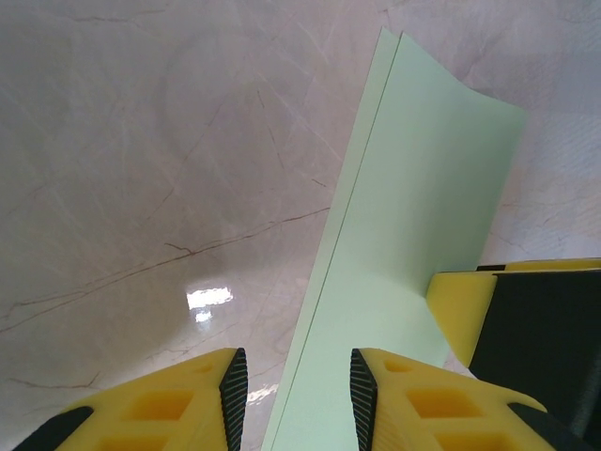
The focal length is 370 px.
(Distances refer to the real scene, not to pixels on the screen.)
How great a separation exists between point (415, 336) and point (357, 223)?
0.288ft

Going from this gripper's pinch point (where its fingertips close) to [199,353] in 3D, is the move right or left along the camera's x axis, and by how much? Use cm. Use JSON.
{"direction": "left", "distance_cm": 2.8}

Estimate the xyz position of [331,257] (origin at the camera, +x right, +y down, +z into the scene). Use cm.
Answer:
(1.3, 1.1, 12.9)

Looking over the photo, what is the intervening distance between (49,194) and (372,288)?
11.6 centimetres

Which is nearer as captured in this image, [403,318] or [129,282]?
[129,282]

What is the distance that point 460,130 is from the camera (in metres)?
0.156

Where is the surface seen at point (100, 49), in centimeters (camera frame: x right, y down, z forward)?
(-3.8, -3.4, 7.0)

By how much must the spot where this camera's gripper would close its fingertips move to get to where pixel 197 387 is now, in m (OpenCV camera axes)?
(-0.019, -0.005, -0.024)

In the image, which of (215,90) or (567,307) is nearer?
(215,90)

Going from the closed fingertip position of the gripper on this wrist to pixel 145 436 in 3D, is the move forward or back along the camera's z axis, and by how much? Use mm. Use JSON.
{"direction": "back", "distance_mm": 36}

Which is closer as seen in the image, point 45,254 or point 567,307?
point 45,254

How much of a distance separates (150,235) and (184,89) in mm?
34

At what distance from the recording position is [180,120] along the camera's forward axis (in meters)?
0.084

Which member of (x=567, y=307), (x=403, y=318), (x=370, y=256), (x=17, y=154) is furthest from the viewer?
(x=403, y=318)

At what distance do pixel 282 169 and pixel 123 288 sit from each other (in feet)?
0.169

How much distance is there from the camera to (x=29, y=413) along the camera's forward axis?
0.082 m

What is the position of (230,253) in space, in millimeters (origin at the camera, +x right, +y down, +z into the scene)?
(-18, 7, 103)

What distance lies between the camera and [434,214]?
0.534 feet

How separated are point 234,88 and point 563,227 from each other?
1.013 feet

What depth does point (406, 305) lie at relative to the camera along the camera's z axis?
0.561ft

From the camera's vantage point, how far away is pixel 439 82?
13.9 centimetres

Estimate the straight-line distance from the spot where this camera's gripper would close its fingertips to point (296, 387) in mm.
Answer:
52

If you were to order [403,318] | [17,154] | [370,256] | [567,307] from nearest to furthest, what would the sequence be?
[17,154], [567,307], [370,256], [403,318]

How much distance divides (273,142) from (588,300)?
10.5 centimetres

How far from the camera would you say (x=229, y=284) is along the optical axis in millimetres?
105

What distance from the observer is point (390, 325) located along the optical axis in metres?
0.168

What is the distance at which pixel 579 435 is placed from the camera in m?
0.111
